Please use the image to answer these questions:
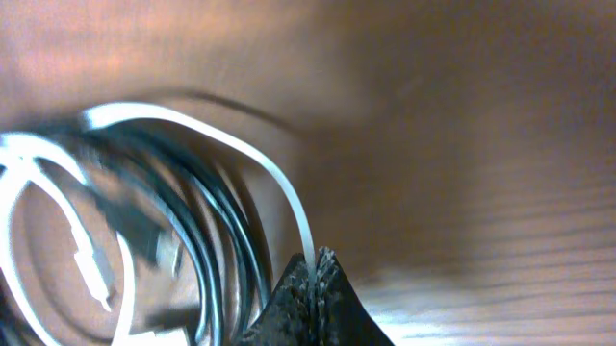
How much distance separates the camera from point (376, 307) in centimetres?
10.7

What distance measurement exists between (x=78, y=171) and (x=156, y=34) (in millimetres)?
65

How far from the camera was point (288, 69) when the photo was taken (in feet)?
0.375

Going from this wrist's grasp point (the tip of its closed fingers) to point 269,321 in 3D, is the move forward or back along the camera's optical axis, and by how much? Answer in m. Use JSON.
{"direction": "back", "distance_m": 0.035}

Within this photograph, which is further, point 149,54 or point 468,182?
point 149,54

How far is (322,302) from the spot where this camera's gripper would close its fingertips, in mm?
29

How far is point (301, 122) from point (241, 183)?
0.104 ft

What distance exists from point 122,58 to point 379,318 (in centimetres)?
14.0

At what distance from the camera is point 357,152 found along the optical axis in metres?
0.109

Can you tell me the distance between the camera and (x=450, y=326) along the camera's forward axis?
103 millimetres

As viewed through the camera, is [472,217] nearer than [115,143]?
Yes

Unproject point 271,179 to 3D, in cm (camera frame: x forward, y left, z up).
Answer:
(11.4, 1.2, -0.3)

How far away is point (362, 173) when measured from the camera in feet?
0.357

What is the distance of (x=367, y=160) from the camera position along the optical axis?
109 millimetres

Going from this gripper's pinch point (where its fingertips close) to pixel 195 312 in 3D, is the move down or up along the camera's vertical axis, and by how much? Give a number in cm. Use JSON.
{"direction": "down", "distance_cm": 1.9}

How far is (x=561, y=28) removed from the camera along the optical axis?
10.0 cm

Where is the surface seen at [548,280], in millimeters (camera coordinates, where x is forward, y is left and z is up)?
(98, -77, -35)

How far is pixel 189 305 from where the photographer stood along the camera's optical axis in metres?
0.119

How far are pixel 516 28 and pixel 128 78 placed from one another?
0.143 m

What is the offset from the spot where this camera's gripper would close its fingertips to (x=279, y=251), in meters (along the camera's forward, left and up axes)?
(0.019, 0.009, 0.006)

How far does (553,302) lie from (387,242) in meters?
0.054

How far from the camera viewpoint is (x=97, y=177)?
12.7cm

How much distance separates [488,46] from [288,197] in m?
0.085

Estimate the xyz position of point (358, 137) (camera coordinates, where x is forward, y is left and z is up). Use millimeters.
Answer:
(110, -19, 12)

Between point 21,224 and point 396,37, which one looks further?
point 21,224
